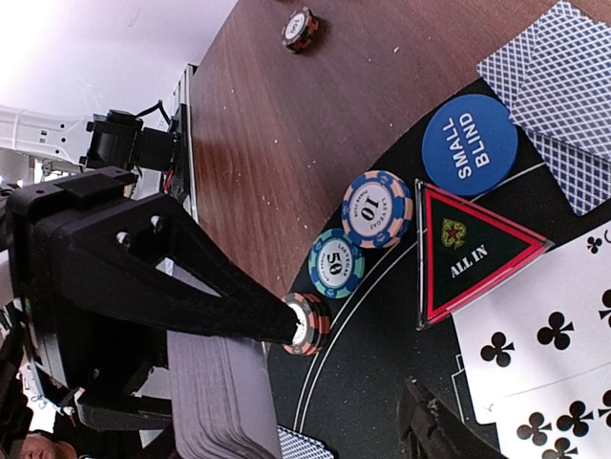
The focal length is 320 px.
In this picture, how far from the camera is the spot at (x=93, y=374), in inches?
4.2 in

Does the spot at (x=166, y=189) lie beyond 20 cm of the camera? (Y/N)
Y

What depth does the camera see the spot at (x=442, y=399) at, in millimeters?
126 mm

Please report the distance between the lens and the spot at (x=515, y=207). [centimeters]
11.5 cm

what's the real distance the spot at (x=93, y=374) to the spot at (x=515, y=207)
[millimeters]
191 mm

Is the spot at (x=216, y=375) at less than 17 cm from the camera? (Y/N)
Y

